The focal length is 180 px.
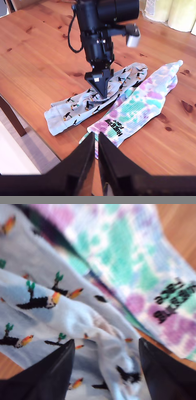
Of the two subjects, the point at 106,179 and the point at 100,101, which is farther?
the point at 100,101

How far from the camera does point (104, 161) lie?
9.8cm

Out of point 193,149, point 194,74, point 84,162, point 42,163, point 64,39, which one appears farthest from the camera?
point 42,163

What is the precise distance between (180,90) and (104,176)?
467 millimetres

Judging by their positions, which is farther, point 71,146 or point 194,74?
point 194,74

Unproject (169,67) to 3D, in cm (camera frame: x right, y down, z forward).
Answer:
(18.3, -7.8, 47.9)

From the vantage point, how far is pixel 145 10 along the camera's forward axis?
755 millimetres

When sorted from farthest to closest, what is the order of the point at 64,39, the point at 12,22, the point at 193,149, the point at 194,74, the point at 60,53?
1. the point at 12,22
2. the point at 64,39
3. the point at 60,53
4. the point at 194,74
5. the point at 193,149

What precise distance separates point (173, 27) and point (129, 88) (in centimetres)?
39.3

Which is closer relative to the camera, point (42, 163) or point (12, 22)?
point (12, 22)

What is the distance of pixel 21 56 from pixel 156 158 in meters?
0.519

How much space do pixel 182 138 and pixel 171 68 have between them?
16.9cm

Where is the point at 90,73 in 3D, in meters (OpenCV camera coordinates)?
(-0.016, -0.051, 0.379)

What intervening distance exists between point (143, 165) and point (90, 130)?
0.427 ft

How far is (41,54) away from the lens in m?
0.626

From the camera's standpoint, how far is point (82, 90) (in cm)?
51.6

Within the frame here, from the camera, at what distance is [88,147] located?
10.3 centimetres

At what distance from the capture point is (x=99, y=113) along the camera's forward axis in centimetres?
46.2

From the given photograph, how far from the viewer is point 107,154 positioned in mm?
95

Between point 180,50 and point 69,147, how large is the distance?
0.486m

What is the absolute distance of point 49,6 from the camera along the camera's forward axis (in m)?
0.862

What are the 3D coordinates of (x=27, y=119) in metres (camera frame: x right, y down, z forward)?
(-0.175, 0.053, 0.454)

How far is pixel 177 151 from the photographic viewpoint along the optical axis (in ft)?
1.297
